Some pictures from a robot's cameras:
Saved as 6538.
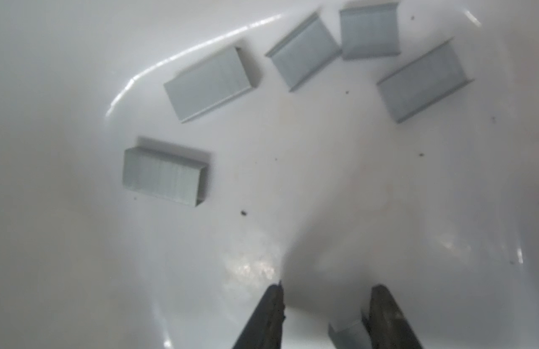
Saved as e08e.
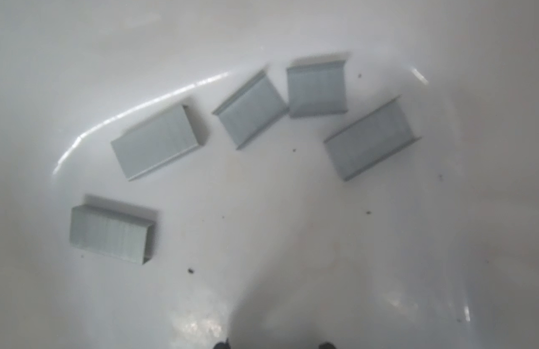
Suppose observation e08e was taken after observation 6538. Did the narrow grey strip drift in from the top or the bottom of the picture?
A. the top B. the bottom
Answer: A.
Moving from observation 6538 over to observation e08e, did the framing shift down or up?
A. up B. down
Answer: A.
